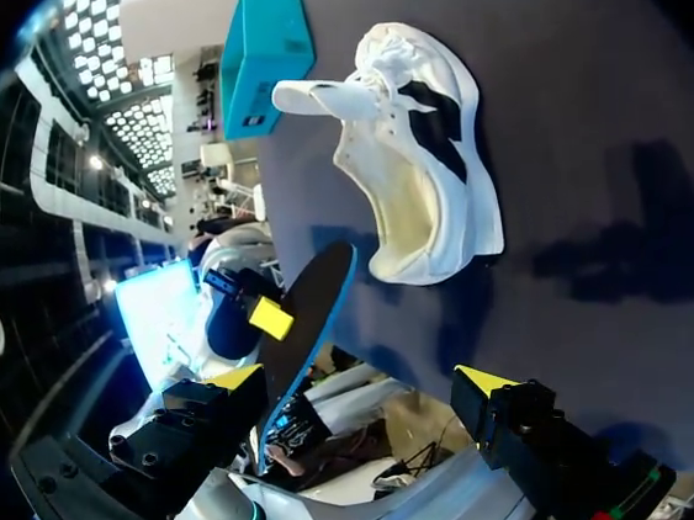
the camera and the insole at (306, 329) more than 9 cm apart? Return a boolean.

true

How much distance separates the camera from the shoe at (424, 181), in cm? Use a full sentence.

The depth of the shoe at (424, 181) is 17.6 cm.

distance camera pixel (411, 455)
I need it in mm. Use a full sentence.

The range from the camera to pixel (411, 455) is 2072 mm.

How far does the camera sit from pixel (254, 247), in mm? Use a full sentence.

Seen from the camera, pixel (254, 247) lies at a depth of 2463 mm.

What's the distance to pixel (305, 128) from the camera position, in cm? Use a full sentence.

Pixel (305, 128) has a depth from the camera of 50.7 cm.

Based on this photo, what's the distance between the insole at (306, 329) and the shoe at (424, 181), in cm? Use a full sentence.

The distance of the insole at (306, 329) from the shoe at (424, 181) is about 13.8 cm.

